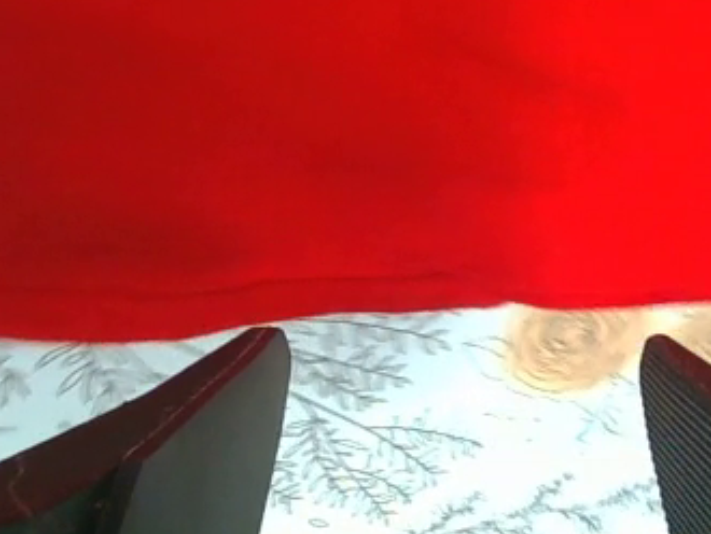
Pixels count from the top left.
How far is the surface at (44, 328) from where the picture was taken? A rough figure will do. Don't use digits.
seven inches
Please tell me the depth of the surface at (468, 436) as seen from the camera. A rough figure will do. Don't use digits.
nine inches
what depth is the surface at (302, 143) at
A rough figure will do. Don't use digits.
six inches
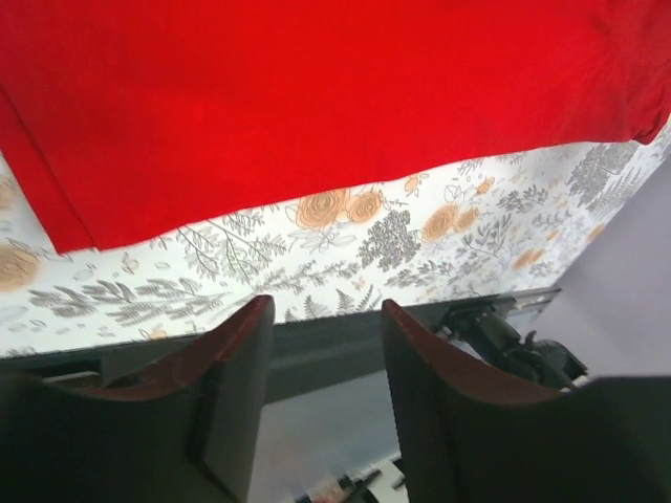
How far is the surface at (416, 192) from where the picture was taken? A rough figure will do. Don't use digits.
thirteen inches
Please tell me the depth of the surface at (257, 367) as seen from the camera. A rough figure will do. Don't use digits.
five inches
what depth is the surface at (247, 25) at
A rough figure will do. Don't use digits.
seven inches
